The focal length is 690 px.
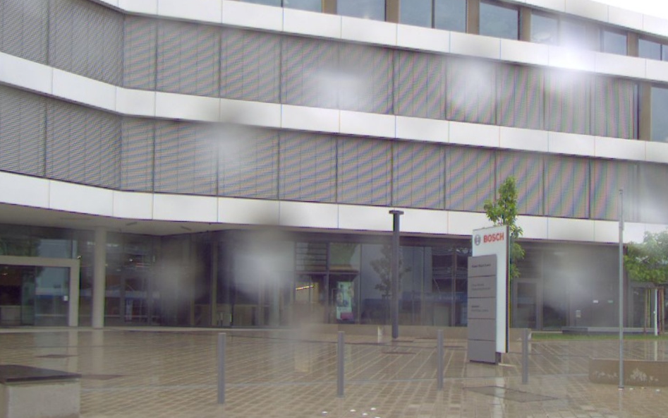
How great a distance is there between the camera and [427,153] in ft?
111

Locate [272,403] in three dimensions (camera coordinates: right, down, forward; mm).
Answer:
(-790, 2400, 8779)

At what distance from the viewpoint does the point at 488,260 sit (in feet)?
49.8

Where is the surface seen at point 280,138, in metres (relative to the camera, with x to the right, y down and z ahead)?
(-2.39, -3.04, 32.20)

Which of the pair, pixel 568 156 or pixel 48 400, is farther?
pixel 568 156

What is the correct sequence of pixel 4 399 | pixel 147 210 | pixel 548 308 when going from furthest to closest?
pixel 548 308, pixel 147 210, pixel 4 399

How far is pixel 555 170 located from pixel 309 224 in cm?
1307

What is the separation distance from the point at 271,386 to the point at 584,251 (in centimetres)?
2970

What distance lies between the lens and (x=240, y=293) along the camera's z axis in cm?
3246

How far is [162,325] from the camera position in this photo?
30.3m

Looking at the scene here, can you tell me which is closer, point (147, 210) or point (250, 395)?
point (250, 395)

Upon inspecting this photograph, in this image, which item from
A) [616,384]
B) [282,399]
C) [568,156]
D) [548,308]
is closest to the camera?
[282,399]

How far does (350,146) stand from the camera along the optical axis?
32.9 m

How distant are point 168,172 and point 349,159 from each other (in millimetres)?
8165

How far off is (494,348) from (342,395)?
21.3ft

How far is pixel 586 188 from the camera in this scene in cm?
3574

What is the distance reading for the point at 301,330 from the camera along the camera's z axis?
2896 cm

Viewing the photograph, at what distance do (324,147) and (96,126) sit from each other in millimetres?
9783

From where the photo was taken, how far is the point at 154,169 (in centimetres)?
3059

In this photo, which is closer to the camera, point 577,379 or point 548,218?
point 577,379

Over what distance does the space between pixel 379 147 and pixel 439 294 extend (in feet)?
151

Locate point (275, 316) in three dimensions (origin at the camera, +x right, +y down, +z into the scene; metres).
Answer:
(-2.76, 4.89, 32.65)

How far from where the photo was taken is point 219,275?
38.2 m
